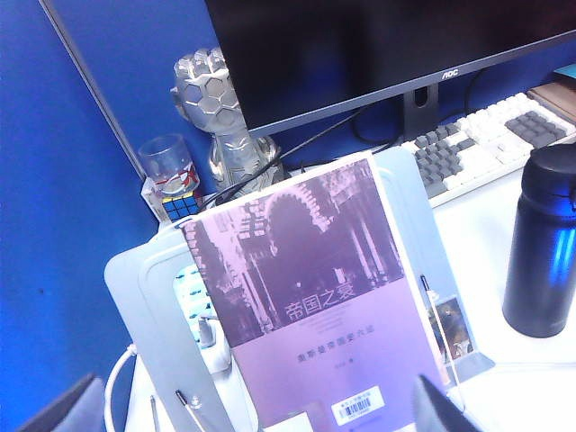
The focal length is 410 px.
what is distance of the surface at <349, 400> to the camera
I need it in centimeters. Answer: 32.7
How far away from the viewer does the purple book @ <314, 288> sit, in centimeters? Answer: 31.1
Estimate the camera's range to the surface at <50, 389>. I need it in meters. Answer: 0.392
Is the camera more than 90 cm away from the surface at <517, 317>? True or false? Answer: False.
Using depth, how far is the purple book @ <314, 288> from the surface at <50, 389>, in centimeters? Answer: 28.4
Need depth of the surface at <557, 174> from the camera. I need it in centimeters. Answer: 33.2
